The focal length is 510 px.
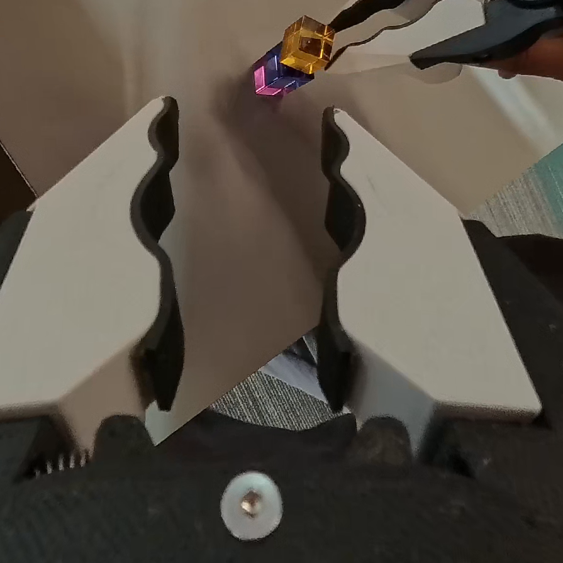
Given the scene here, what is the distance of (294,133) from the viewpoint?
0.369 meters

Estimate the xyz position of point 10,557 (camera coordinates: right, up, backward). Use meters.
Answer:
(-0.025, -0.024, -0.053)

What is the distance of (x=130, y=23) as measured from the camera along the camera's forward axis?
305 millimetres

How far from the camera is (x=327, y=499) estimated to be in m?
0.058

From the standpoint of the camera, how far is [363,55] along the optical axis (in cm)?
27.1

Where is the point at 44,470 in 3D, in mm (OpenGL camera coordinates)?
(-27, -21, -64)

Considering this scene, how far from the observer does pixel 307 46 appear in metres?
0.290

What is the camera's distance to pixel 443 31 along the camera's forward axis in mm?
239

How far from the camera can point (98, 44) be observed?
29.7 cm

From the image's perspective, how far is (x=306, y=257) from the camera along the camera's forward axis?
381 mm

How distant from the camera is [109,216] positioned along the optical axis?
0.300ft
